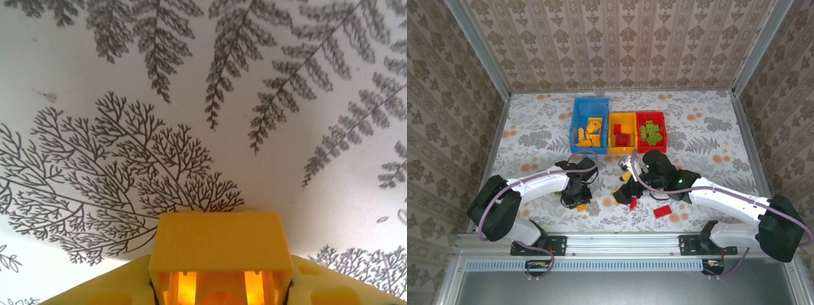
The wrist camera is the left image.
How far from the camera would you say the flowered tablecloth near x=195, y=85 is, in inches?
2.9in
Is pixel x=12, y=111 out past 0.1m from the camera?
no
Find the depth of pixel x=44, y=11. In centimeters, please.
6.6cm
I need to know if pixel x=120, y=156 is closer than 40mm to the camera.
no
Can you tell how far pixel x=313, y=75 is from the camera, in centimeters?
7.1cm
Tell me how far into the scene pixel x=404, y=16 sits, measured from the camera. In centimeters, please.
6.4cm
